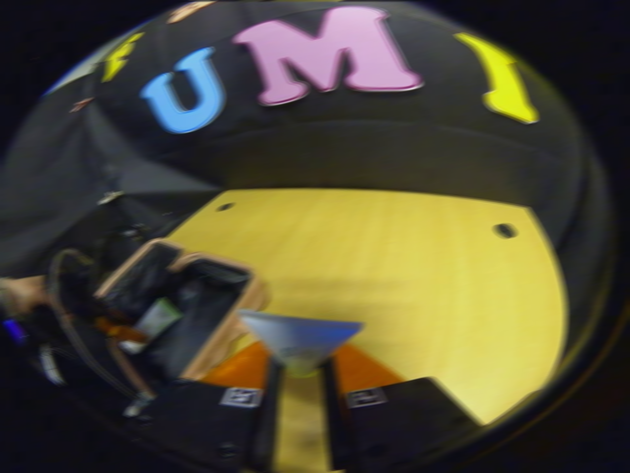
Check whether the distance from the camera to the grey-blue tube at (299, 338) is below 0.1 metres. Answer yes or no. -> yes
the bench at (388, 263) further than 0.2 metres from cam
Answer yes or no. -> yes
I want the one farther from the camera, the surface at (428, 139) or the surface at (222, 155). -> surface at (222, 155)
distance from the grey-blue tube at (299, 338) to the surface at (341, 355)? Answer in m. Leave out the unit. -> 0.034
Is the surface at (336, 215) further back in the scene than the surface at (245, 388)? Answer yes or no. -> yes
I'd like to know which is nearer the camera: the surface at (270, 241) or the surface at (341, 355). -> surface at (341, 355)
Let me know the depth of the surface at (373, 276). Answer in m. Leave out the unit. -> 0.361
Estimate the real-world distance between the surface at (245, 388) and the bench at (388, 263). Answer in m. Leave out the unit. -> 0.357
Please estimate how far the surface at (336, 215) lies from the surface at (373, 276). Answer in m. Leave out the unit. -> 0.229
